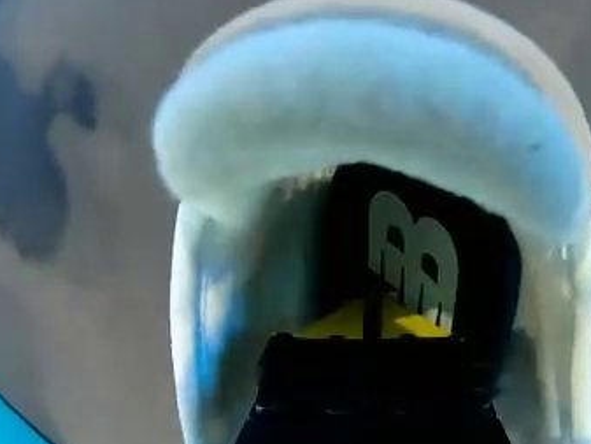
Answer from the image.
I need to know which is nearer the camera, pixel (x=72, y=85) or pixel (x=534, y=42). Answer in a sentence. Pixel (x=534, y=42) is in front.
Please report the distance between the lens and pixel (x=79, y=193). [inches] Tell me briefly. 7 in.
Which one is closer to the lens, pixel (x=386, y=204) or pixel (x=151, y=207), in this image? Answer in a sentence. It's pixel (x=386, y=204).
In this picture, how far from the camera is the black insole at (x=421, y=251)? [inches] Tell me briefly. Close to 4 in.
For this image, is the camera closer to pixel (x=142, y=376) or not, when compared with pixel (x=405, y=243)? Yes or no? No.
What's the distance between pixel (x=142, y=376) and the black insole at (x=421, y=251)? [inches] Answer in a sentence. It's about 7 in.
